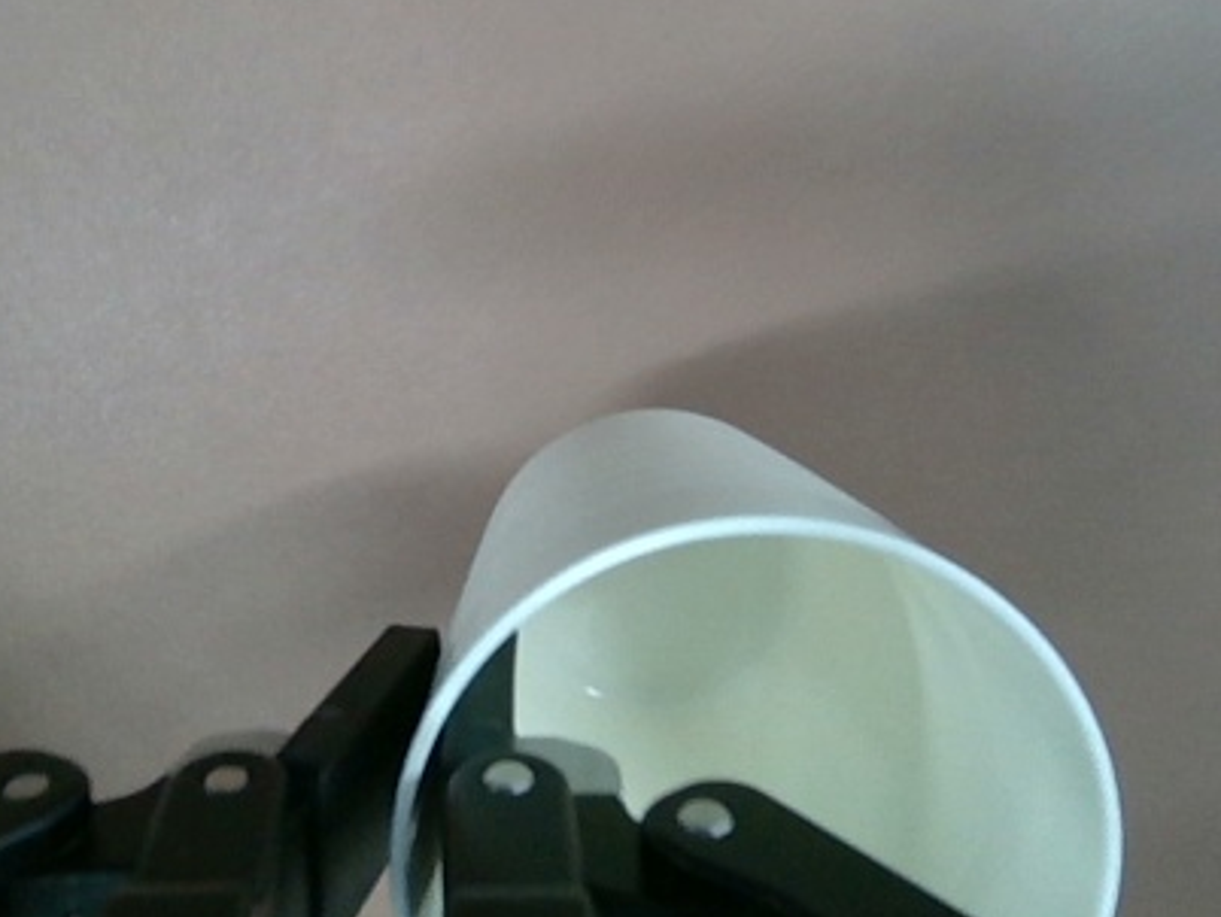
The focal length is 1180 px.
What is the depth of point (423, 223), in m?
0.272
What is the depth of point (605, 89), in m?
0.269
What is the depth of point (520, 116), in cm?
27.0
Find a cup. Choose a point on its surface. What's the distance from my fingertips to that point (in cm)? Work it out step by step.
Where the fingertips would meet: at (430, 731), depth: about 16.4 cm
Cup: at (800, 669), depth: about 21.3 cm
Forward = object depth - fingertip depth = 21.3 - 16.4 = 4.9 cm
Right of the fingertips: about 6.4 cm
Down from the fingertips: about 0.7 cm
Straight-line distance = sqrt(forward^2 + right^2 + down^2) = sqrt(4.9^2 + 6.4^2 + 0.7^2) = 8.1 cm
